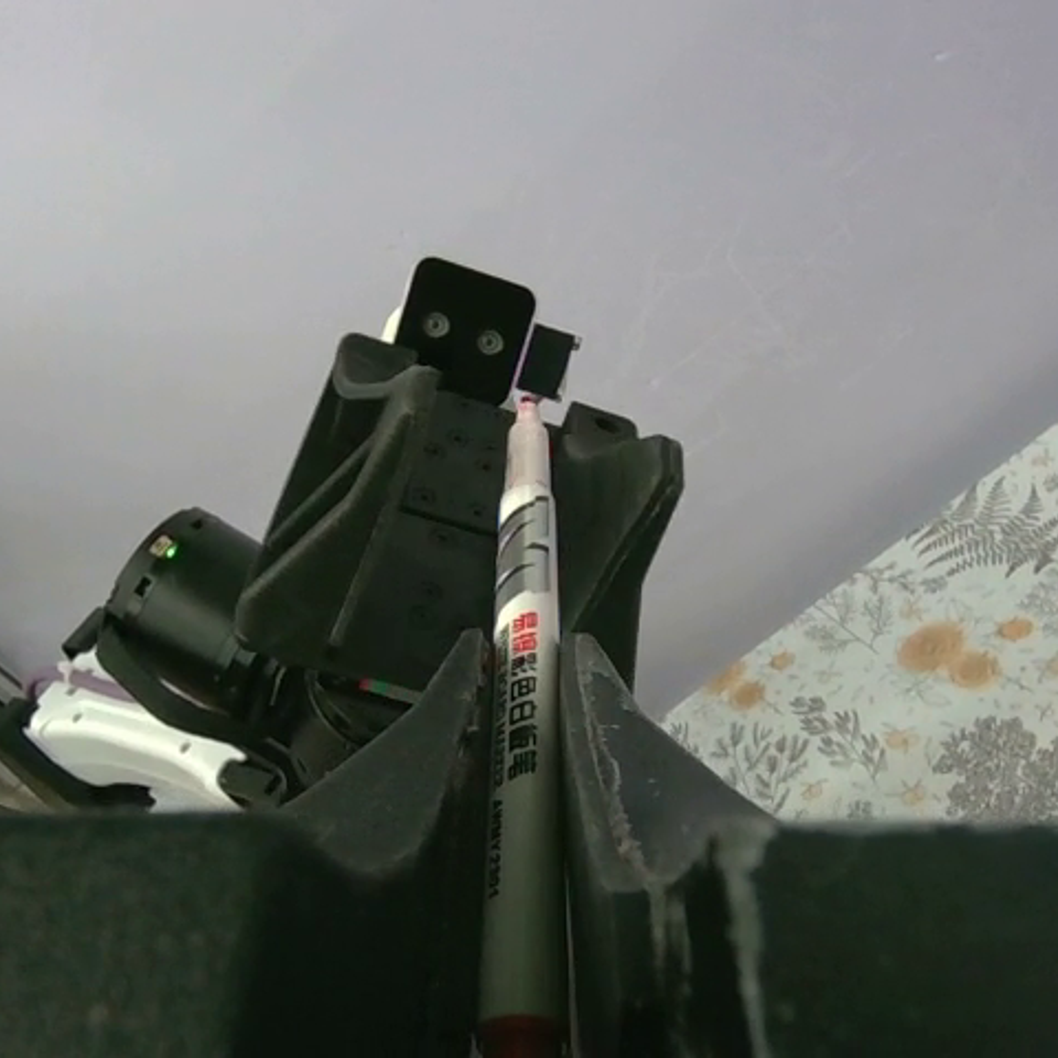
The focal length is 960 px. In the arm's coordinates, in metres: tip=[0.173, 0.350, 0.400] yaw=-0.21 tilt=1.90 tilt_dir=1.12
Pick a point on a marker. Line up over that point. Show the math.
Marker: at (523, 913)
Spot straight below the gripper: below the picture
Error right in the picture ≈ 0.005 m
Error up in the picture ≈ -0.058 m (as if seen from straight overhead; perspective puts the point's pixel above the landing spot)
Picture right, in the arm's axes = (cos(yaw), sin(yaw)) = (cos(-0.21), sin(-0.21)) = (0.978, -0.208)
Picture up, in the arm's axes = (-sin(yaw), cos(yaw)) = (0.208, 0.978)
Move = error right · picture right + error up · picture up = 0.005 · (0.978, -0.208) + (-0.058) · (0.208, 0.978) = (-0.007, -0.058) m
Target = tip + move = (0.173, 0.350) + (-0.007, -0.058) = (0.166, 0.292) m
Distance to move = √((-0.007)² + (-0.058)²) = 0.058 m
Already lined up (within 0.02 m)? 0.058 ≥ 0.02, so no
